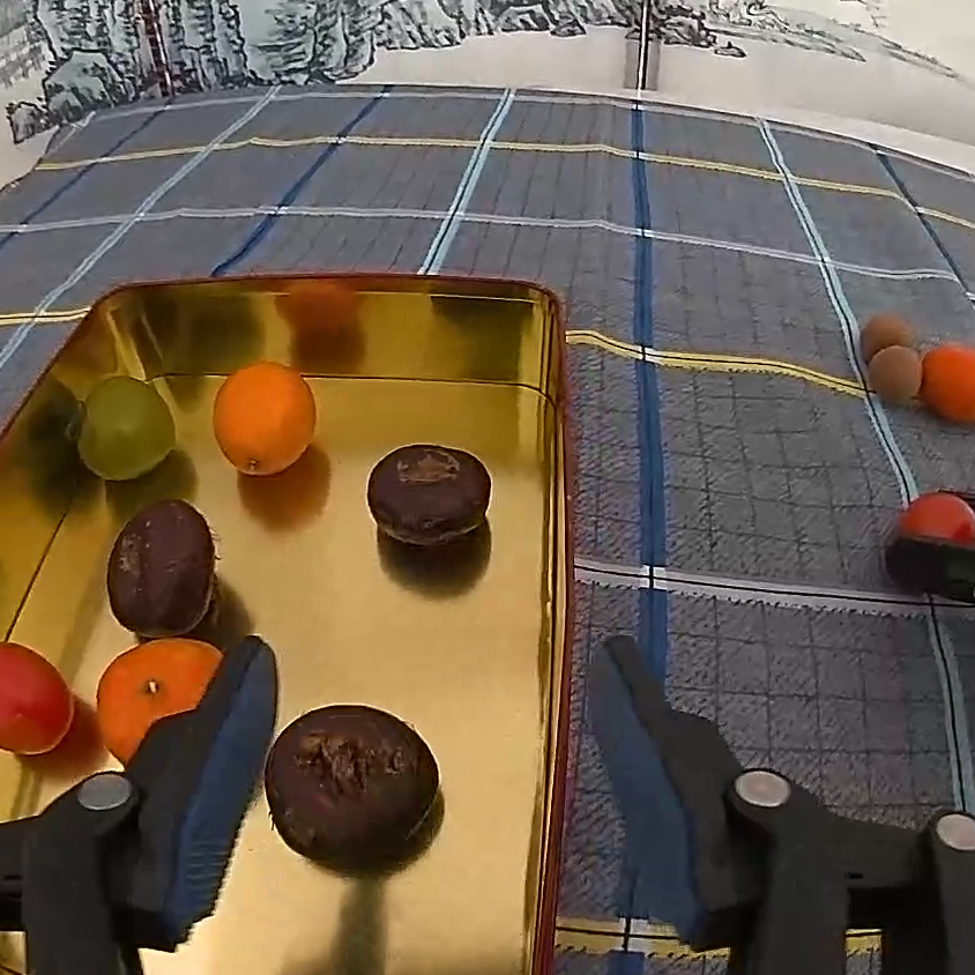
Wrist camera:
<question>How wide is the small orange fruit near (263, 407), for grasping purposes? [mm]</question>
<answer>35 millimetres</answer>
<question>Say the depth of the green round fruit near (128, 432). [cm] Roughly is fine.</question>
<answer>23 centimetres</answer>
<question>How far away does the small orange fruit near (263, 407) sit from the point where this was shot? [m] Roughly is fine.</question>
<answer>0.23 metres</answer>
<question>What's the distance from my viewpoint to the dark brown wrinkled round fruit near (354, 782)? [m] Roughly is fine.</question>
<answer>0.15 metres</answer>
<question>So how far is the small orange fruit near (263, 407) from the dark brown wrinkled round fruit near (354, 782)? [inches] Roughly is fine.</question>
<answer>5 inches</answer>
